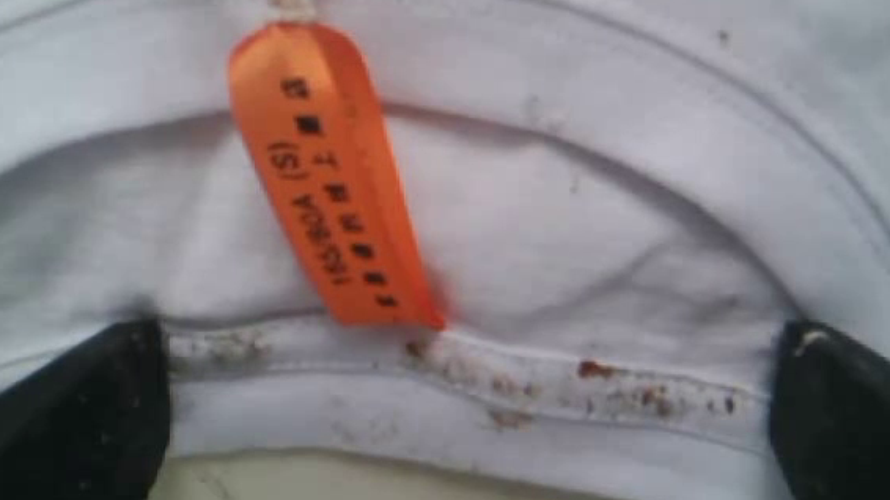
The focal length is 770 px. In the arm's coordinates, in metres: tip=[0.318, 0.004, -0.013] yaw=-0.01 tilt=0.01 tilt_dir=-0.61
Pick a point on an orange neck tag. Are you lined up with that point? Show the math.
Orange neck tag: pixel (335, 183)
Spot straight below the gripper: (476, 371)
Gap right in the picture ≈ -0.018 m
Gap up in the picture ≈ 0.036 m
Picture right, in the arm's axes = (cos(yaw), sin(yaw)) = (cos(-0.01), sin(-0.01)) = (1.000, -0.010)
Picture up, in the arm's axes = (-sin(yaw), cos(yaw)) = (0.010, 1.000)
Move = gap right × picture right + gap up × picture up = -0.018 × (1.000, -0.010) + 0.036 × (0.010, 1.000) = (-0.018, 0.036) m
Goal = tip + move = (0.318, 0.004) + (-0.018, 0.036) = (0.300, 0.040) m
Length of the move = √((-0.018)² + 0.036²) = 0.040 m
Lined up (within 0.02 m)? 0.040 ≥ 0.02, so no
